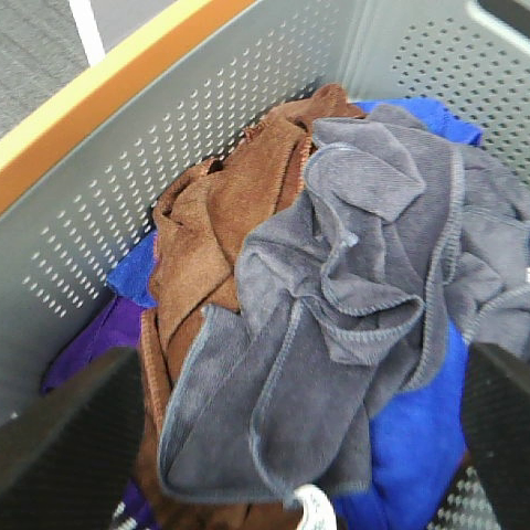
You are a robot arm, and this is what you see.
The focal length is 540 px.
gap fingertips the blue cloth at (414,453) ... 0.205 meters
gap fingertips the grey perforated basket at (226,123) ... 0.258 meters
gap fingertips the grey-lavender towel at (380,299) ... 0.202 meters
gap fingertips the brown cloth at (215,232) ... 0.222 meters
